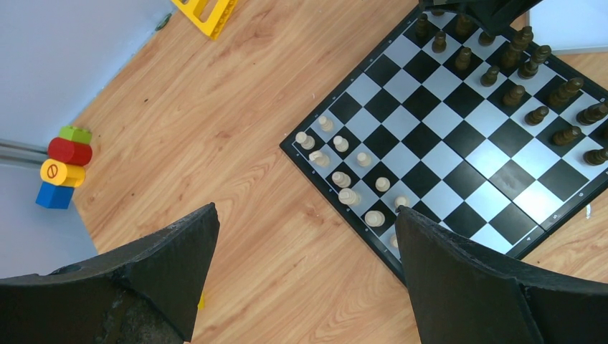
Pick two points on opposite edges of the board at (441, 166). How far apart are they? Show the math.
True span: about 28.3 cm
Edge pixels: (366, 242), (552, 56)
Span in the image = sqrt((552 - 366)^2 + (242 - 56)^2) = 263 px
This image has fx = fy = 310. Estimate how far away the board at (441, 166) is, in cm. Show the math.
Distance = focal length * true span / span in the image = 310 * 28.3 / 263 = 33.4 cm
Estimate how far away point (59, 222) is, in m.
0.52
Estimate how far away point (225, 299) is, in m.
0.42
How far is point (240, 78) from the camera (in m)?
0.46
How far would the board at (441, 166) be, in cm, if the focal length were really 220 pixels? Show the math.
Distance = focal length * true span / span in the image = 220 * 28.3 / 263 = 23.7 cm
